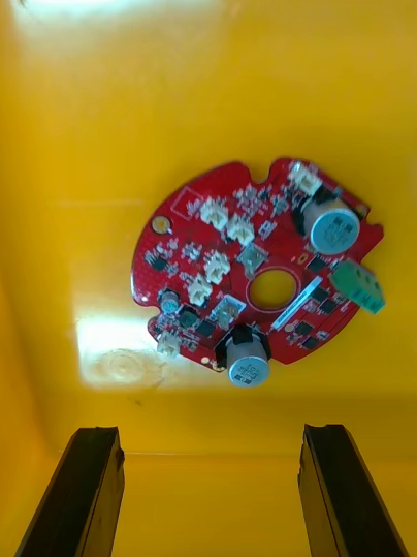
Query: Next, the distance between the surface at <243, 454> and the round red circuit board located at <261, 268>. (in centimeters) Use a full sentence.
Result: The estimated distance from the round red circuit board located at <261, 268> to the surface at <243, 454> is 11.1 centimeters.
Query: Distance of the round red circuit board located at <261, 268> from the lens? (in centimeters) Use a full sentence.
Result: Seen from the camera, the round red circuit board located at <261, 268> lies at a depth of 15.1 centimeters.
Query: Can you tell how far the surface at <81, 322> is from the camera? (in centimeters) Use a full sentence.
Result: In this image, the depth of the surface at <81, 322> is roughly 17.9 centimeters.
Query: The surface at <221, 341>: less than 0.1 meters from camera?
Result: no
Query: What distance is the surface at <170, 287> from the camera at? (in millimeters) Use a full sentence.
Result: Relative to the camera, the surface at <170, 287> sits at a depth of 157 millimeters.
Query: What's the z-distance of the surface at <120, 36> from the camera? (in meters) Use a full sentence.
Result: Measured from the camera, the surface at <120, 36> is 0.125 meters away.
